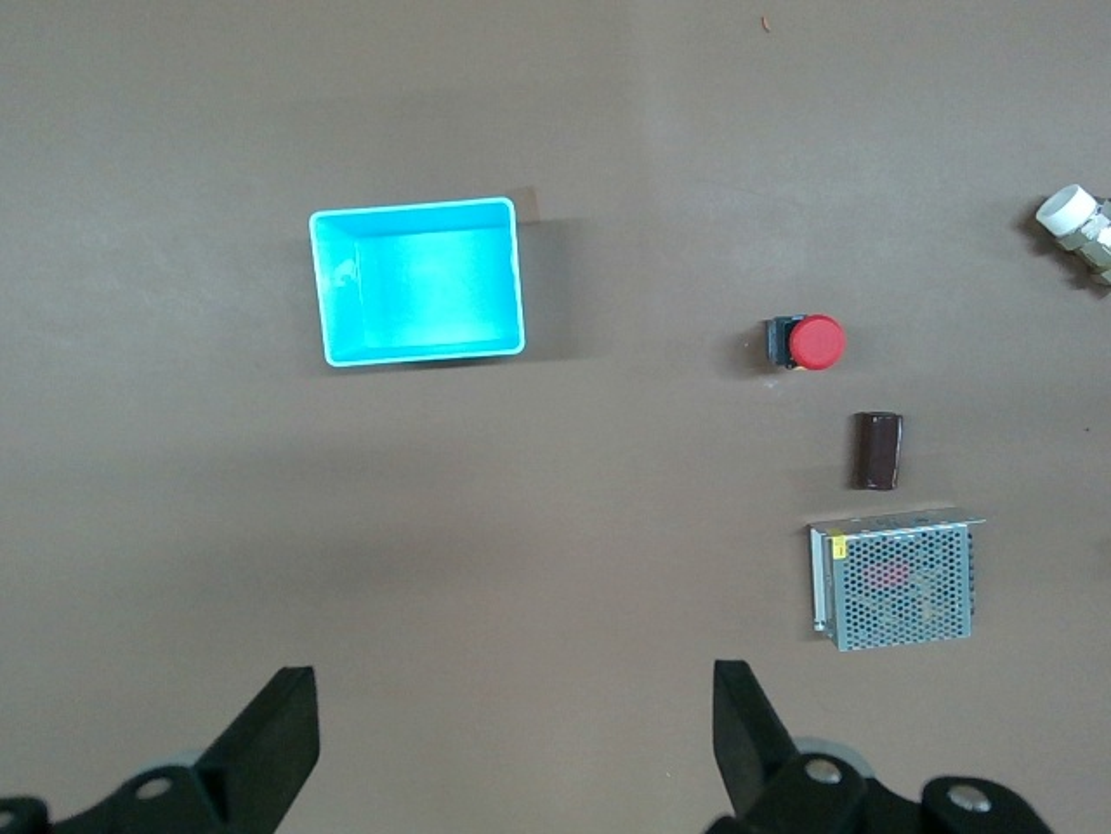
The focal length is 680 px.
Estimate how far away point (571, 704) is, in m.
0.599
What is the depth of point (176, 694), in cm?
59.8
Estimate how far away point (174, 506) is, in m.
0.572
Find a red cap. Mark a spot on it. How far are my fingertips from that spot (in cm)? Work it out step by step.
Where the fingertips would meet: pixel (518, 679), depth ≈ 16.4 cm
Red cap: pixel (816, 343), depth ≈ 47.5 cm
Forward = object depth - fingertip depth = 47.5 - 16.4 = 31.1 cm
Right of the fingertips ≈ 19.1 cm
Down from the fingertips ≈ -12.0 cm
Total distance = √(forward² + right² + down²) = √(31.1² + 19.1² + (-12.0)²) = 38.4 cm
